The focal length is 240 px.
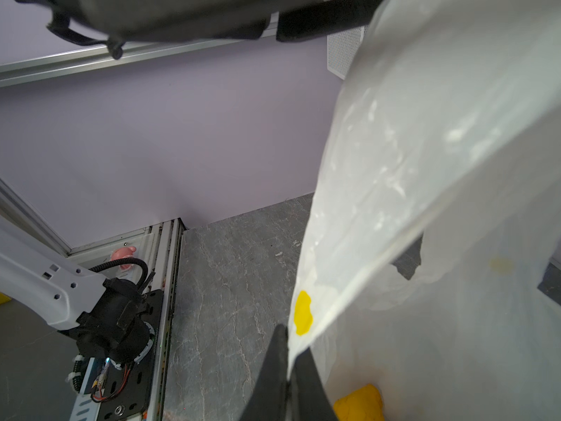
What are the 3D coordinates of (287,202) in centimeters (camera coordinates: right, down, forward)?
(2.2, -2.1, 65.3)

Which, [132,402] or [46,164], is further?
[46,164]

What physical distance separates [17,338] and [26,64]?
48.1 centimetres

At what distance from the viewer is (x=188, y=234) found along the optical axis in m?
0.627

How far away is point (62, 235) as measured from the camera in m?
0.620

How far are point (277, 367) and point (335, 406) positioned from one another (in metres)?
0.335

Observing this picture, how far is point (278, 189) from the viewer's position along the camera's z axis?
0.686 metres

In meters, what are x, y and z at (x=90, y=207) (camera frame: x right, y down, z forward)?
(-0.466, -0.009, 0.594)

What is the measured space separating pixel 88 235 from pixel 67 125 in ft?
0.906

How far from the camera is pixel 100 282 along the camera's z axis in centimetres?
34.4

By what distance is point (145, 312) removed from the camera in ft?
1.570

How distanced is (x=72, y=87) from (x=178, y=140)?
19.7cm

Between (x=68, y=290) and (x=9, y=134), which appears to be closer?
(x=68, y=290)

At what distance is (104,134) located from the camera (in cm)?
50.8

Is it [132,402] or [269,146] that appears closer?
[132,402]

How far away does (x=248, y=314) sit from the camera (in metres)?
0.451

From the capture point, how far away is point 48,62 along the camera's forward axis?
1.327ft
